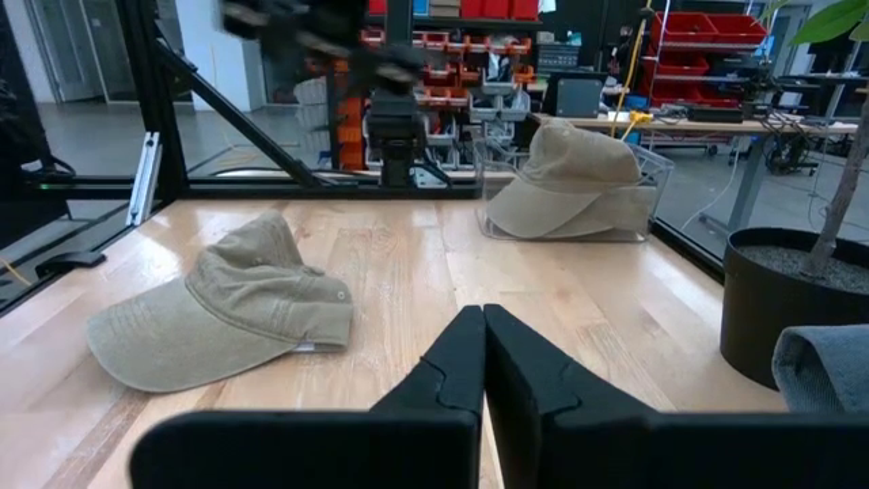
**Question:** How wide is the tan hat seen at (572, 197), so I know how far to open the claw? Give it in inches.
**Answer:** 7.1

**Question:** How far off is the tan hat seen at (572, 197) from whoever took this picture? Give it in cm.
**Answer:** 56.6

